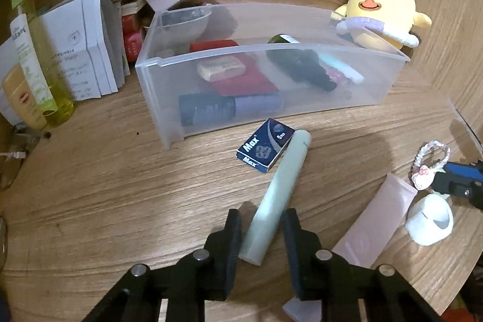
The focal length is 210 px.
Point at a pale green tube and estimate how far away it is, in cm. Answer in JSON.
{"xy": [264, 225], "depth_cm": 11.8}
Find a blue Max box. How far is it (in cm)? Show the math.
Location: (262, 149)
Endpoints: (252, 134), (280, 153)
Size in the image = √((280 - 252)² + (153 - 134)²) = 34 px
True size ≈ 2.7 cm
Depth = focal length × true size / size in the image = 210 × 2.7 / 34 = 16.7 cm
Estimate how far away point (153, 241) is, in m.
0.114
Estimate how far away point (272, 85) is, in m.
0.152
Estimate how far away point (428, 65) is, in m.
0.303
